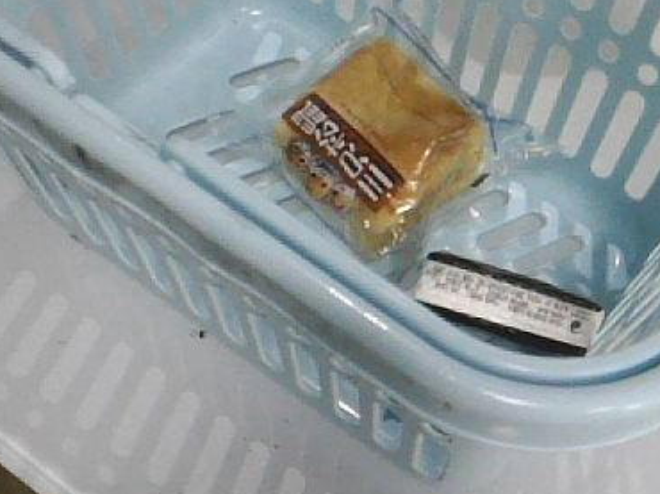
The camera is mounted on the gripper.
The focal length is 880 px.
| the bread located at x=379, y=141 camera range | 372 millimeters |
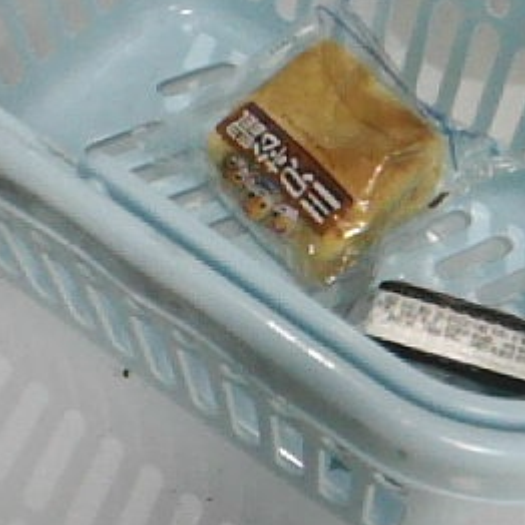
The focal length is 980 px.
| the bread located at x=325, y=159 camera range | 371 millimeters |
